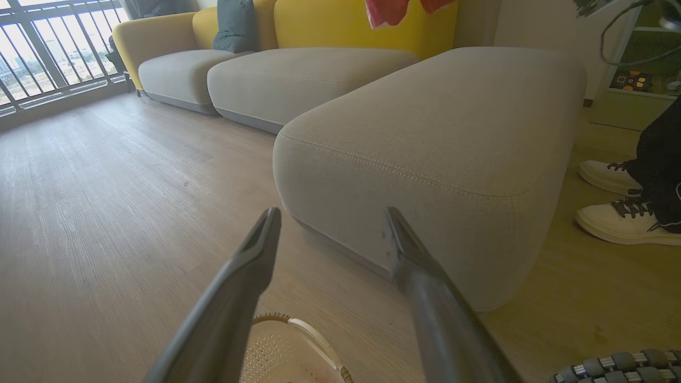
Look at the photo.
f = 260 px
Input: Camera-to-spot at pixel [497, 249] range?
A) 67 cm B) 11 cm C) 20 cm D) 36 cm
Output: D
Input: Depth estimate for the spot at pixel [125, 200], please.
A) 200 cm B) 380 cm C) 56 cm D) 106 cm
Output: D
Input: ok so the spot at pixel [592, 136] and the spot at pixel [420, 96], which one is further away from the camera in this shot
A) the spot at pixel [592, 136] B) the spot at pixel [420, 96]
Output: A
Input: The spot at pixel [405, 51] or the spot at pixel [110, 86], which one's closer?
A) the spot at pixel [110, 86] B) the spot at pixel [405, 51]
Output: B
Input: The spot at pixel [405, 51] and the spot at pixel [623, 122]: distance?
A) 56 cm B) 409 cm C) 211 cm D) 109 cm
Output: D
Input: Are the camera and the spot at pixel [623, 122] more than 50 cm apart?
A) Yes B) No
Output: A
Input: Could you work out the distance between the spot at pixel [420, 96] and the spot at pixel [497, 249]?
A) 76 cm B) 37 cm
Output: B
